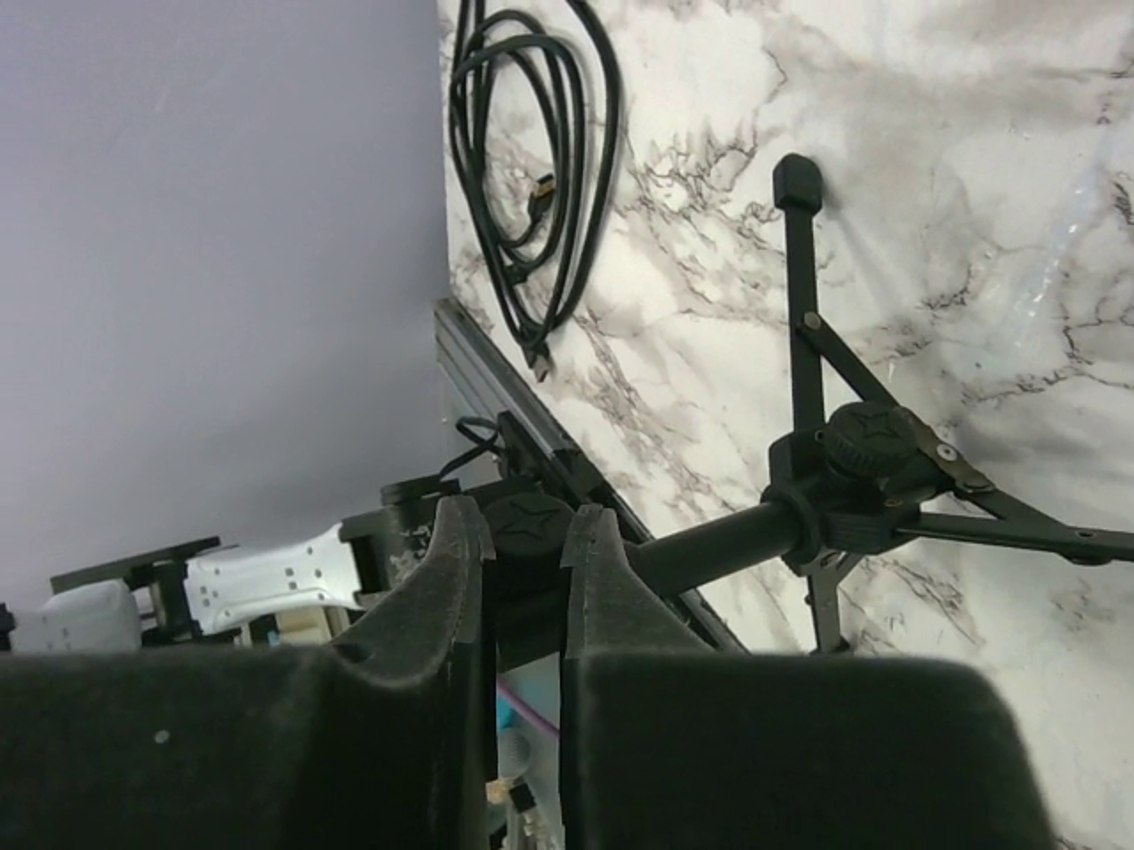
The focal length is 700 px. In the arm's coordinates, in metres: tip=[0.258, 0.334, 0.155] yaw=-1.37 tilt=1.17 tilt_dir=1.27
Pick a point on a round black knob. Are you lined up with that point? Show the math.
Round black knob: at (869, 441)
Spot straight below the gripper: (832, 445)
Error right in the image ≈ 0.007 m
Error up in the image ≈ 0.004 m
Image right, in the arm's axes = (cos(yaw), sin(yaw)) = (cos(-1.37), sin(-1.37)) = (0.199, -0.980)
Image up, in the arm's axes = (-sin(yaw), cos(yaw)) = (0.980, 0.199)
Move = error right · image right + error up · image up = 0.007 · (0.199, -0.980) + 0.004 · (0.980, 0.199) = (0.005, -0.006) m
Target = tip + move = (0.258, 0.334) + (0.005, -0.006) = (0.263, 0.328) m
Length of the move = √(0.005² + (-0.006)²) = 0.008 m
Lined up (within 0.02 m)? 0.008 < 0.02, so yes
